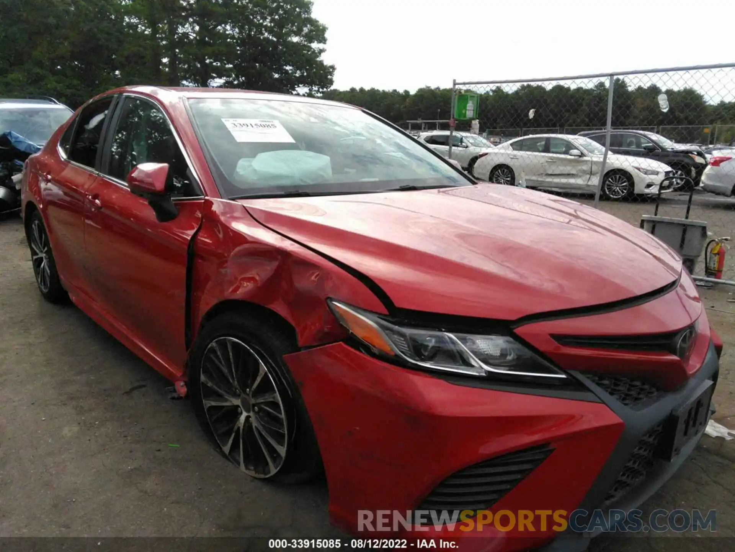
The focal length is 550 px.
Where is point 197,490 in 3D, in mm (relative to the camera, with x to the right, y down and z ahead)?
(-668, 842, 2158)

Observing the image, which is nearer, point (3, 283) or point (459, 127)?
point (3, 283)

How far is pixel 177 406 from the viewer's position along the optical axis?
2799 mm

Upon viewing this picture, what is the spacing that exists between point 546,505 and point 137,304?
2.03 meters

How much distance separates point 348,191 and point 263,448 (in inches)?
44.0

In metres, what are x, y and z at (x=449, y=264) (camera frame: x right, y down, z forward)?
(0.24, -0.03, 1.62)

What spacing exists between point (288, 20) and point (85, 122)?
4296 cm

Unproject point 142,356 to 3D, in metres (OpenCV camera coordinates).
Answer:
(-1.11, 0.40, 2.71)

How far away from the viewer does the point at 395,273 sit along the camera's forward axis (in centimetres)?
159

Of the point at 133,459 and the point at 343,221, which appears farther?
the point at 133,459

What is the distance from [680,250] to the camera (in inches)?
203

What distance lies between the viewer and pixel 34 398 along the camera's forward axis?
2.87m

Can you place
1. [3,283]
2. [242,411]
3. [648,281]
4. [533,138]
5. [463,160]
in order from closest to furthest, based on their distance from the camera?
1. [648,281]
2. [242,411]
3. [3,283]
4. [533,138]
5. [463,160]

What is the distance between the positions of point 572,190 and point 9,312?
1007 cm

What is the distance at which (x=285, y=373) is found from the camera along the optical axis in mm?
1772

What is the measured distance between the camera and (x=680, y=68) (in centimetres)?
509

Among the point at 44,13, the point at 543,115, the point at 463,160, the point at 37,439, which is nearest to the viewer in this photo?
the point at 37,439

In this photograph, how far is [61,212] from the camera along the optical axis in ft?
11.3

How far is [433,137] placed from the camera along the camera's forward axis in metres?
16.9

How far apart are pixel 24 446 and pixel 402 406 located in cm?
197

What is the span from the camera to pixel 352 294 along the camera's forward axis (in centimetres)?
156

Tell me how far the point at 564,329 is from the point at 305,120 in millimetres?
1852

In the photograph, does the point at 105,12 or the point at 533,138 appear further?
the point at 105,12
